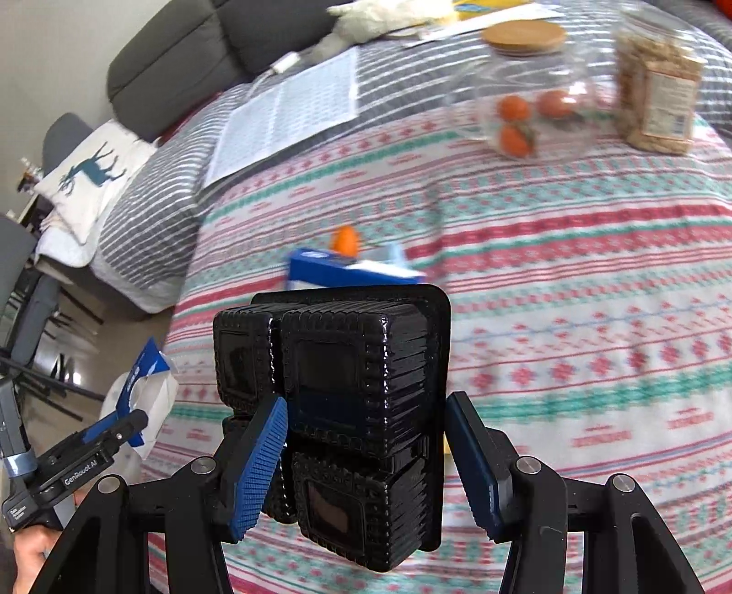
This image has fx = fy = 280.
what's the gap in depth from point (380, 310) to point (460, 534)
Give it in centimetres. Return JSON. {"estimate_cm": 6}
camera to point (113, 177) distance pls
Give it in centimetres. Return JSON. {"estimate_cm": 74}
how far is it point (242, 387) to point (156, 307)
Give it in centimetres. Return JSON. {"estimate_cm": 93}
